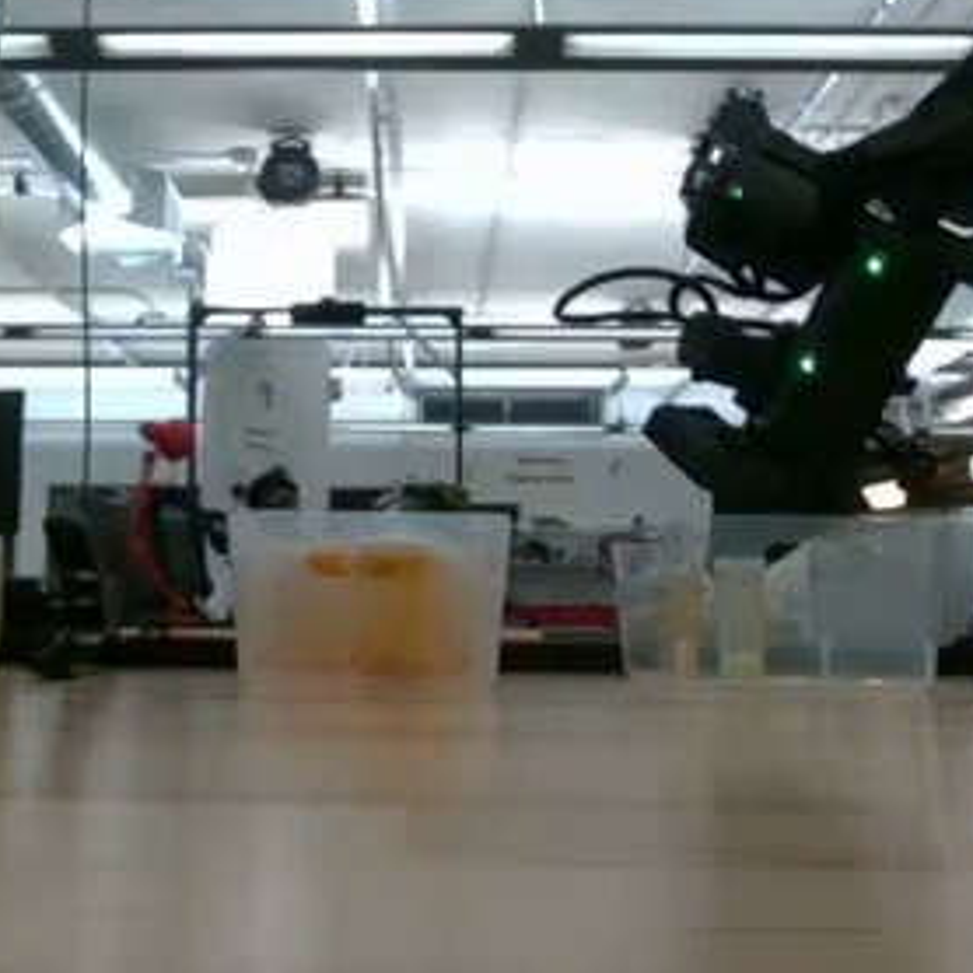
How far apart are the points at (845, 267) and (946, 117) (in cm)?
7.9
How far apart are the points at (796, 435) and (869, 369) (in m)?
0.049
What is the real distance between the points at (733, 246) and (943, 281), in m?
0.107
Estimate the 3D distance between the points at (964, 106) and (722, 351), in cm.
16.2
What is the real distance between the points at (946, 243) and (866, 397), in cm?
8.1
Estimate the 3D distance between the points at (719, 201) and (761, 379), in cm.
9.6
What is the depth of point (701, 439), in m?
0.553
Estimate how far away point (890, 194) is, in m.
0.566
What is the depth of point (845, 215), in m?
0.564
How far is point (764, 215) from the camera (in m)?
0.582
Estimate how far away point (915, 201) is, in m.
0.596
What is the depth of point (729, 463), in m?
0.549
